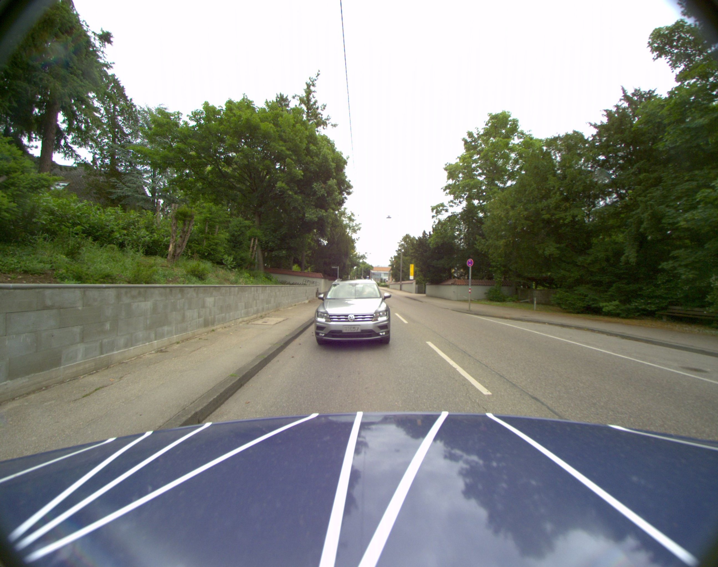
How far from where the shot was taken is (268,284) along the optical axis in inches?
623

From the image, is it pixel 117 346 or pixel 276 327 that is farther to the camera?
pixel 276 327

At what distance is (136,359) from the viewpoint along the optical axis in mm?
4394

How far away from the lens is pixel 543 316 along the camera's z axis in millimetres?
12824

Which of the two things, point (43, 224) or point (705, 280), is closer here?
point (43, 224)

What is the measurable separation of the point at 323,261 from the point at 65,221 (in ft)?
64.9

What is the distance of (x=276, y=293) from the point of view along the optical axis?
1167 centimetres

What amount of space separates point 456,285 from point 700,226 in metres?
16.1

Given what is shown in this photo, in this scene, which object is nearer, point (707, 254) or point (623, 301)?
point (707, 254)

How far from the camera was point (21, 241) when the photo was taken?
549 cm

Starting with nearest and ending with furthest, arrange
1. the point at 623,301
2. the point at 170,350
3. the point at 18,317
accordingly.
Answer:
the point at 18,317, the point at 170,350, the point at 623,301

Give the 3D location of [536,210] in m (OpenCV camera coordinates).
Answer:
(8.93, -3.85, 12.78)

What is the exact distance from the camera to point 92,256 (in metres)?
5.88

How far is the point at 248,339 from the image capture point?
662cm

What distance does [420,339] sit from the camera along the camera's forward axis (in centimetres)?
708

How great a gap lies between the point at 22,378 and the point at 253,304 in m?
6.28

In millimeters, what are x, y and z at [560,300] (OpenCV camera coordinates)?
(11043, 790, 13899)

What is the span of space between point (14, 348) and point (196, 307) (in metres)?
3.16

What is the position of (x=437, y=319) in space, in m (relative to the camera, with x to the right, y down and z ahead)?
(3.40, 1.47, 11.09)

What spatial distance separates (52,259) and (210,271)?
5.15 metres

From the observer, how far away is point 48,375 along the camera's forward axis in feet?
10.3

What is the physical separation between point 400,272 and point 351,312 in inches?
2110

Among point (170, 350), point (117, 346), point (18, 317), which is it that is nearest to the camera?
point (18, 317)
